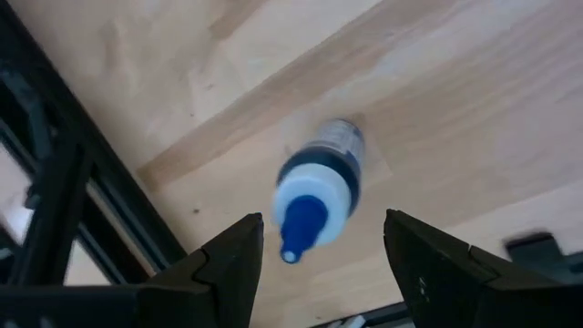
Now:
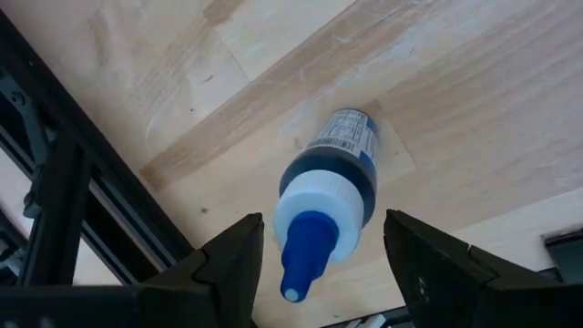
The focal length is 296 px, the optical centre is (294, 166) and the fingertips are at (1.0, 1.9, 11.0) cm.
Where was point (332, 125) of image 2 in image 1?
[322, 132]
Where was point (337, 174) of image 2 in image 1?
[328, 167]
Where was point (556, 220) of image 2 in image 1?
[514, 226]
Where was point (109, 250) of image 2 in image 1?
[102, 250]
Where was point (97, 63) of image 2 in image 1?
[104, 67]
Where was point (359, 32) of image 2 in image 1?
[346, 54]
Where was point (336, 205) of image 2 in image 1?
[328, 192]
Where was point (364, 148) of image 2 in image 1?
[350, 149]
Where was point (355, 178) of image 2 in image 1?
[344, 171]
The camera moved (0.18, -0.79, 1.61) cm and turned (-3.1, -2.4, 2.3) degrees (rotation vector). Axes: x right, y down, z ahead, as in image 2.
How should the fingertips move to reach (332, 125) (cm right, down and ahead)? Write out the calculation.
Match in image 1: (322, 132)
Lens distortion: small
With the camera's turn undone = (322, 132) rotated by (3.1, 2.4, -2.3) degrees = (333, 114)
Shift in y = 114 − 125 = -11 px
Pixels from centre = 114 − 166 = -52 px
Depth = (focal length × move down − pixels from centre × move ahead) / shift = (296 × (-0.79) − (-52) × 1.61) / (-11) = (-233.84 − (-83.72)) / (-11) = -150.12 / (-11) = 13.6 cm
Right of the camera = (x − centre x) × depth / focal length = (332 − 294) × 13.6 / 296 = 1.7 cm
Down from the camera = (y − centre y) × depth / focal length = (125 − 166) × 13.6 / 296 = -1.9 cm
From the fingertips = (right, down, depth) − fingertips = (1.7, -1.9, 13.6) − (1.0, 1.9, 11.0) = (0.7, -3.8, 2.6) cm
Would the fingertips close on that exact spot? no
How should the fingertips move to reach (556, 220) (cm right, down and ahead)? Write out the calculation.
Match in image 1: (514, 226)
Lens distortion: small
With the camera's turn undone = (514, 226) rotated by (3.1, 2.4, -2.3) degrees = (534, 202)
Shift in x = 534 − 556 = -22 px
Pixels from centre = 534 − 294 = 240 px
Depth = (focal length × move right − pixels from centre × move ahead) / shift = (296 × 0.18 − 240 × 1.61) / (-22) = (53.28 − 386.4) / (-22) = -333.12 / (-22) = 15.1 cm
Right of the camera ≈ 13.6 cm
Down from the camera ≈ 2.8 cm
From the fingertips = (right, down, depth) − fingertips = (13.6, 2.8, 15.1) − (1.0, 1.9, 11.0) = (12.6, 0.9, 4.1) cm
Would the fingertips close on that exact spot? no
